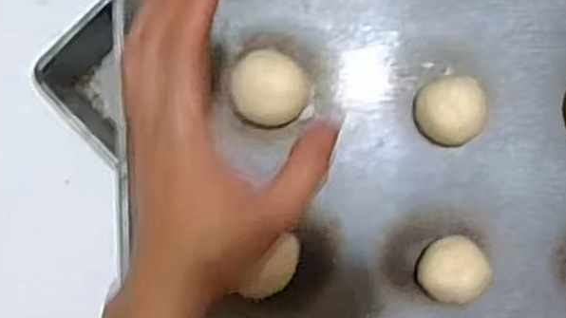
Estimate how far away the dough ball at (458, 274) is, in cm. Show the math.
Opposite edges: (415, 270), (491, 270)
Real size ≈ 5.3 cm
Size in pixels = 491 - 415 = 76 px
Focal length ≈ 690 px
Depth = focal length * real size / size in pixels = 690 * 5.3 / 76 = 48.1 cm
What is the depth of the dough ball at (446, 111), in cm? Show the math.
Opposite edges: (412, 110), (488, 110)
Real size ≈ 5.2 cm
Size in pixels = 488 - 412 = 76 px
Depth = focal length * real size / size in pixels = 690 * 5.2 / 76 = 47.2 cm
